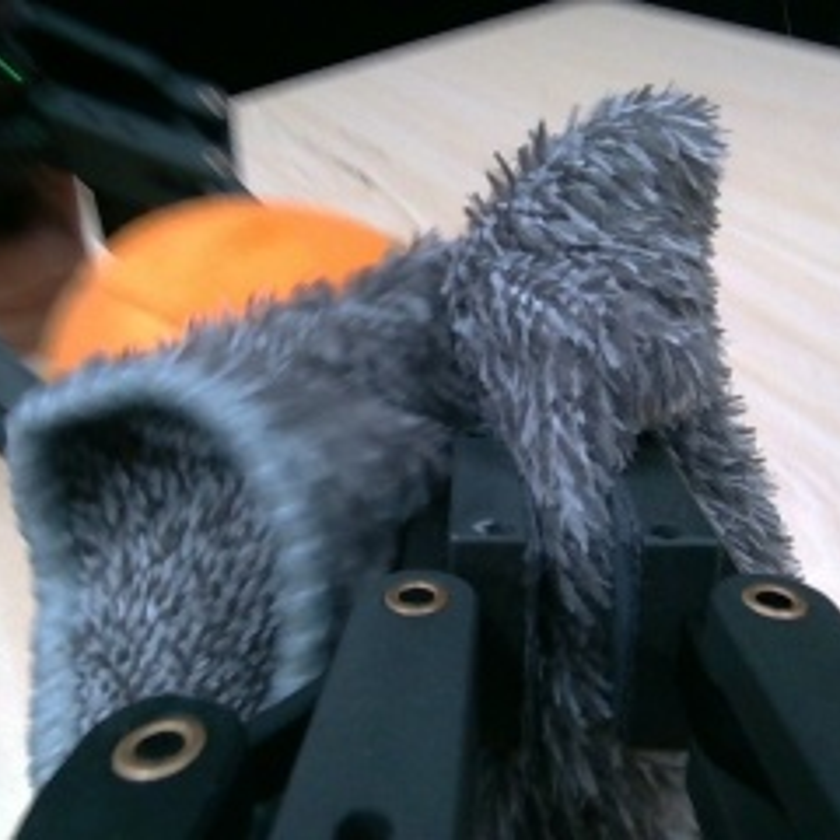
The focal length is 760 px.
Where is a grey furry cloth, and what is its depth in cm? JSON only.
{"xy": [232, 460], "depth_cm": 9.0}
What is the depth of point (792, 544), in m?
0.219
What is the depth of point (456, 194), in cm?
40.5
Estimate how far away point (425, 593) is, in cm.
7.1
